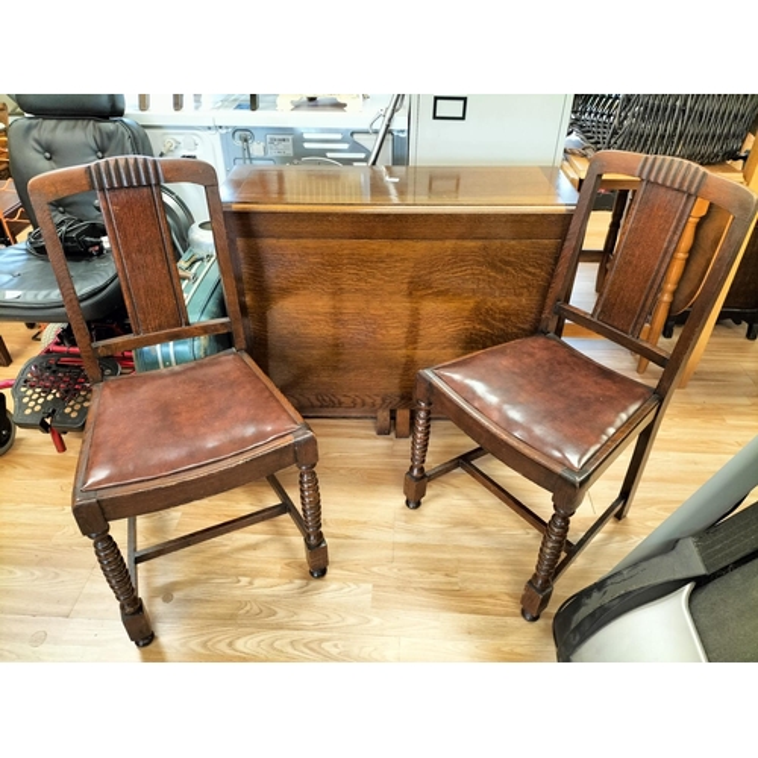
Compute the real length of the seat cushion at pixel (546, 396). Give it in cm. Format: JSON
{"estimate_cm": 42}
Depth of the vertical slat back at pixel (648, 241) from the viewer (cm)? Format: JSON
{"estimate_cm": 151}
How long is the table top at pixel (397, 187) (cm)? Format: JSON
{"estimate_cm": 84}
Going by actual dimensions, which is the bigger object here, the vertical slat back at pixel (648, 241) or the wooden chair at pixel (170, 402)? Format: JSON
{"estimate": "wooden chair"}
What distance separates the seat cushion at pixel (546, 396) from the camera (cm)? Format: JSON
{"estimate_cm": 152}
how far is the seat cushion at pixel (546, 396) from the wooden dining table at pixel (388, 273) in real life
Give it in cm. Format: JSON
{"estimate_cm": 49}
